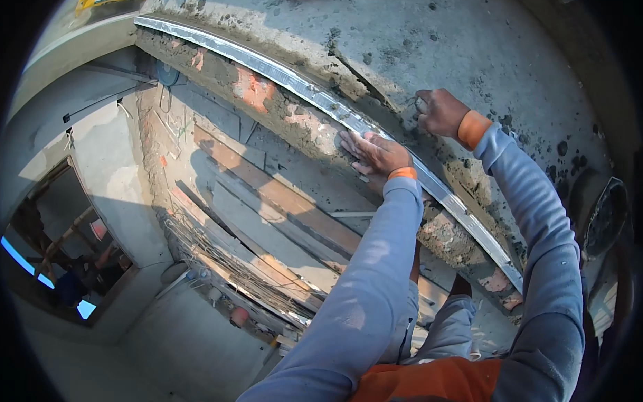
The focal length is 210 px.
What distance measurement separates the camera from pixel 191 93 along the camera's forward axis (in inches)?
39.96

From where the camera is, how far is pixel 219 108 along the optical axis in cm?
99.5

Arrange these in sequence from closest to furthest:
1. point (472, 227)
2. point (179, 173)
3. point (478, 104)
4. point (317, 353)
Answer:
point (317, 353), point (478, 104), point (472, 227), point (179, 173)

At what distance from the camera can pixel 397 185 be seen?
0.35 m

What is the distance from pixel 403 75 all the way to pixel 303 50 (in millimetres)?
253

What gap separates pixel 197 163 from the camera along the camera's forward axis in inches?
56.76

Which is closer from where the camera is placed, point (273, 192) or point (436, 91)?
point (436, 91)

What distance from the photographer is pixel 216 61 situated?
435mm

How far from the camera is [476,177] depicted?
42.7cm

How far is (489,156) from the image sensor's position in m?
0.23

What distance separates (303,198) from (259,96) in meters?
0.73

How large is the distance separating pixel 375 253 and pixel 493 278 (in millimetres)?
527

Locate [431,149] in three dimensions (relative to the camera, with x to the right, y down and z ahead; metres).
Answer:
(0.258, -0.122, 0.442)

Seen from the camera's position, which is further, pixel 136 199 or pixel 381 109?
pixel 136 199

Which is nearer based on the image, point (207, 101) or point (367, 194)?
point (367, 194)

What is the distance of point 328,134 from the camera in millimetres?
464

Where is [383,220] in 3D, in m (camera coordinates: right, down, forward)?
(0.092, 0.029, 0.307)

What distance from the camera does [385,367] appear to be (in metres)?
0.40

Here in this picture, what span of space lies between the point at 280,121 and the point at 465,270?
65.4 cm

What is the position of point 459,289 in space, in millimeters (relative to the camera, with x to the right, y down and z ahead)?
(597, 386, 724)

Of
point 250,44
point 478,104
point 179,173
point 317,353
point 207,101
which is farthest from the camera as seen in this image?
point 179,173

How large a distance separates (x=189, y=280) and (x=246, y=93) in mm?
4905

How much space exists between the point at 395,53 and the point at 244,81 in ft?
1.21
